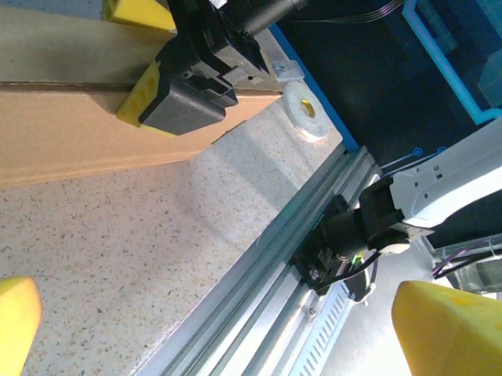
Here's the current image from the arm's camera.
Question: how far to the paper box at x=8, y=123 from the fingertips
Use cm. Number only.
Answer: 16.6

